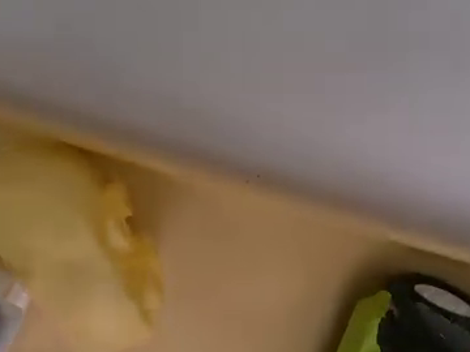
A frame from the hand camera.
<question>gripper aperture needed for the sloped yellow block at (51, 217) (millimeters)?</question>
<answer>about 31 millimeters</answer>
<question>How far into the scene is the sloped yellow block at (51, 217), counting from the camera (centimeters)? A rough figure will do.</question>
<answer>about 11 centimeters</answer>
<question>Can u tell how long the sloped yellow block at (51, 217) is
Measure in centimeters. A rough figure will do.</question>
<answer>about 6 centimeters</answer>
